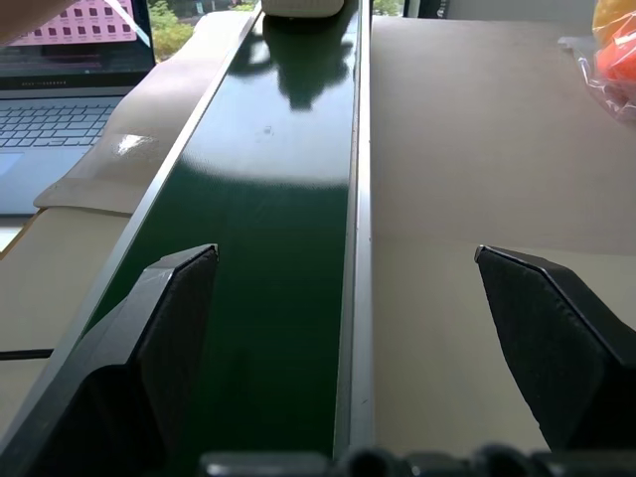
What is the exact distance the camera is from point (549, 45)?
0.415 m

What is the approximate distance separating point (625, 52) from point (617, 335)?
36.3 centimetres

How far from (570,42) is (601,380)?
1.540ft

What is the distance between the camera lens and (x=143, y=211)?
18.1 cm

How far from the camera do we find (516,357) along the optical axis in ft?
0.274

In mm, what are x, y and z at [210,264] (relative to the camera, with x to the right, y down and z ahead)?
(-26, 6, 97)

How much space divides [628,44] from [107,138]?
1.372ft

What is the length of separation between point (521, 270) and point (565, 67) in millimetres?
399

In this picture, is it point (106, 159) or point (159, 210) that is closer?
point (159, 210)

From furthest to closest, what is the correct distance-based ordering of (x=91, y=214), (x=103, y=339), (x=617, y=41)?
(x=617, y=41) → (x=91, y=214) → (x=103, y=339)

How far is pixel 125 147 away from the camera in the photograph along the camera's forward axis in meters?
0.278

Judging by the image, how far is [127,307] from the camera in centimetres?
6.7

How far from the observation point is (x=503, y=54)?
40.6 centimetres

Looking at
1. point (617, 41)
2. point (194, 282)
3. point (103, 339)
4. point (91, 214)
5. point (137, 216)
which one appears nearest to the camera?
point (103, 339)

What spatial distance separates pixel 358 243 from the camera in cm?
15.3

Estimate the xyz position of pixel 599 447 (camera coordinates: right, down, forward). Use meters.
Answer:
(0.047, 0.035, 0.064)

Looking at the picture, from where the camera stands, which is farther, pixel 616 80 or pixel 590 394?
pixel 616 80

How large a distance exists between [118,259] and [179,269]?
0.288 feet

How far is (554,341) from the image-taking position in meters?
0.072

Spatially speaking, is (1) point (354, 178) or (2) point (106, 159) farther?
(2) point (106, 159)

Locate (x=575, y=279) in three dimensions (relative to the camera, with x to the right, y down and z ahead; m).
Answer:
(0.050, 0.008, 0.075)

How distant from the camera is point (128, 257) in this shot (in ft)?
0.492

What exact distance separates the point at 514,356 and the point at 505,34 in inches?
18.53
